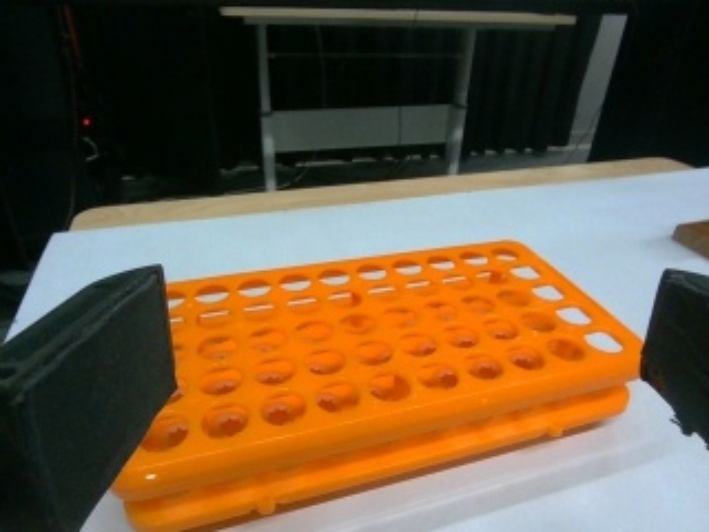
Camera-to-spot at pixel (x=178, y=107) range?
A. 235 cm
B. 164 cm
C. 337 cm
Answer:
B
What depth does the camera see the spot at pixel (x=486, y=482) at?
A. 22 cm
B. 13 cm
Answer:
A
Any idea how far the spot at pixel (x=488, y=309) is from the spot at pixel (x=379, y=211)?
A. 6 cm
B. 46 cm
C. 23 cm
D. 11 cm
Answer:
C
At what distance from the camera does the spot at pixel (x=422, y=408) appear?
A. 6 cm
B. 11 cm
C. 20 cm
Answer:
C
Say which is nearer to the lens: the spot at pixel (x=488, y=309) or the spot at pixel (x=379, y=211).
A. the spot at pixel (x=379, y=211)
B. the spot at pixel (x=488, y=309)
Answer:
B
